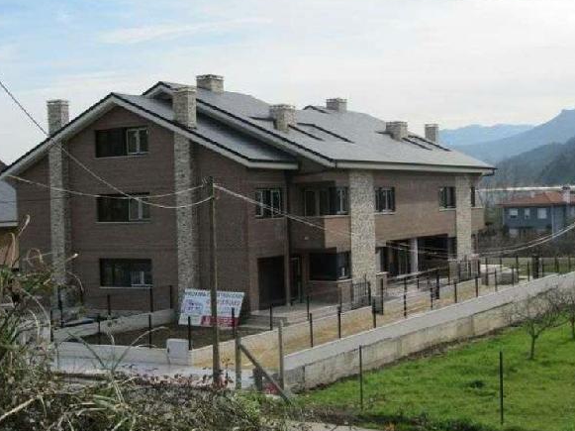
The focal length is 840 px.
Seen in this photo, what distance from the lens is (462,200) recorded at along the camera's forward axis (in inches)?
1593

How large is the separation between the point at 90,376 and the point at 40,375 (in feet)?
1.42

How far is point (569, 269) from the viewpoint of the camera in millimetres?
39024

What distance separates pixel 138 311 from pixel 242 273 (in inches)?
177

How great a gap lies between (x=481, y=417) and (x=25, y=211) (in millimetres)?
22709

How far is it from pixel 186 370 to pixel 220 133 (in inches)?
446

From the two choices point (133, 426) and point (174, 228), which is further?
point (174, 228)

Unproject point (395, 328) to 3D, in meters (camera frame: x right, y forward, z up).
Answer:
(3.19, 24.78, -3.34)

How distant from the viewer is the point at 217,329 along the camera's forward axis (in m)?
17.1

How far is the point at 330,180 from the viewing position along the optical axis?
98.2 ft

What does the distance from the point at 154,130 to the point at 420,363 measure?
13.7 m

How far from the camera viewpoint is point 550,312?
23310mm

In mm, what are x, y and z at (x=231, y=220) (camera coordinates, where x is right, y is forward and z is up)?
(-1899, 28159, -167)

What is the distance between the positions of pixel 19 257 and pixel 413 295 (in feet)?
92.3

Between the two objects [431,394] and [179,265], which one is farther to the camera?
[179,265]

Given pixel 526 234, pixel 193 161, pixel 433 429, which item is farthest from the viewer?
pixel 526 234

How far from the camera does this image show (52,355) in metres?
4.08

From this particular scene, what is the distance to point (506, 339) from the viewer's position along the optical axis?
78.5ft

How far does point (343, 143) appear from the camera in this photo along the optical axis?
33056mm

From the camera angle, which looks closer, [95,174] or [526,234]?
[95,174]

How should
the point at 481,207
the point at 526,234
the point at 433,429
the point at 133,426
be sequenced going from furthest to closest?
1. the point at 526,234
2. the point at 481,207
3. the point at 433,429
4. the point at 133,426

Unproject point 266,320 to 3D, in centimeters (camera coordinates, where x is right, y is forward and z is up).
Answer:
(-67, 2691, -338)

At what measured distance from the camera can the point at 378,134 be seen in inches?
1521
